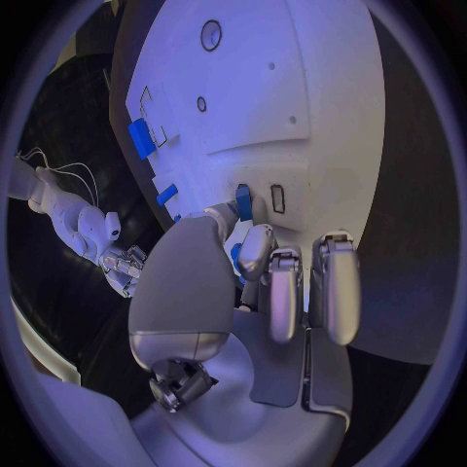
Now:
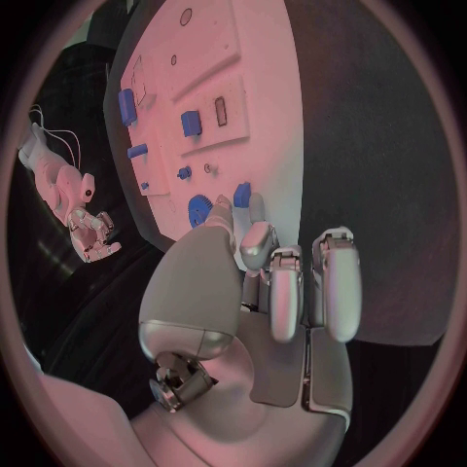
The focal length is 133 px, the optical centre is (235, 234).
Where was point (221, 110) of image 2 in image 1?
[278, 198]
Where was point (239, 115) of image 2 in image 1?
[300, 211]
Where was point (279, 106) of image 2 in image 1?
[343, 213]
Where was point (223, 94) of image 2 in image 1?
[282, 182]
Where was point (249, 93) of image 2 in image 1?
[314, 188]
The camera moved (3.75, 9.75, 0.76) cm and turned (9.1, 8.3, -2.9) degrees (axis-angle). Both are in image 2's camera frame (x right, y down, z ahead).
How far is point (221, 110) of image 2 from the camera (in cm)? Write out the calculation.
Match in image 1: (278, 198)
Lens distortion: too large to triangulate
Depth by eye ≈ 11.4 cm
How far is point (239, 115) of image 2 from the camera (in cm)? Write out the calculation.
Match in image 1: (300, 211)
Lens distortion: too large to triangulate
Depth by eye ≈ 11.0 cm
